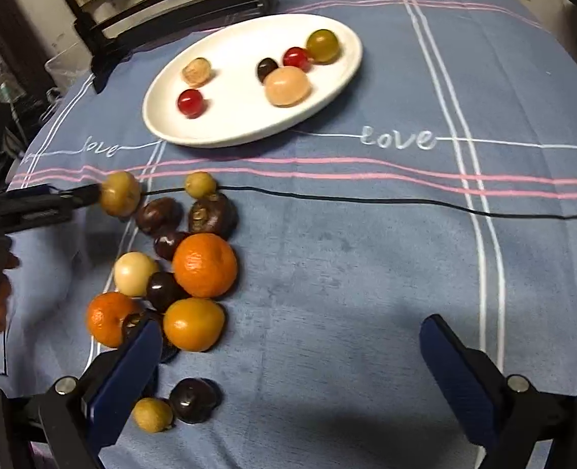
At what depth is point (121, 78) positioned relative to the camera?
0.450 meters

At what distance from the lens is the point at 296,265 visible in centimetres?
22.3

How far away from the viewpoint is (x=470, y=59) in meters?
0.266

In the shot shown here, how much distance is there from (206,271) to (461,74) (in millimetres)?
311

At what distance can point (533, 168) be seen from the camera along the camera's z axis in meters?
0.197

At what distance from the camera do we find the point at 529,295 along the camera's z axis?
0.161m

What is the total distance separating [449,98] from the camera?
0.827ft

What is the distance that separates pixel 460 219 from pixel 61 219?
29.2 centimetres

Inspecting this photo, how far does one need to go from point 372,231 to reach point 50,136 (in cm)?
56.2

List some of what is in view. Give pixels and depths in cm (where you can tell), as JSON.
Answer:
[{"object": "yellowish-brown fruit", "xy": [120, 193], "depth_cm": 25.6}, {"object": "thin black cord", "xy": [398, 200]}, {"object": "cream ball", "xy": [134, 274], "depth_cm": 22.0}, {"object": "white oval plate", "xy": [241, 130]}]

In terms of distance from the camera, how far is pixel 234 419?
179 mm

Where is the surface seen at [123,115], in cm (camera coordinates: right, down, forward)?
(-23.8, -16.9, 38.1)

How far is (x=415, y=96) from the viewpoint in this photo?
0.868 ft

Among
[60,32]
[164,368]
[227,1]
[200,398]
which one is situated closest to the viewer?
[200,398]

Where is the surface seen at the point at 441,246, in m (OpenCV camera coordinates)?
(0.104, 0.008, 0.195)

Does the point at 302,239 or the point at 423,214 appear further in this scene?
the point at 302,239

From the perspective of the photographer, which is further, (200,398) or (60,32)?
(60,32)

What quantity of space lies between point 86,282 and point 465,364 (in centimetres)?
31.6
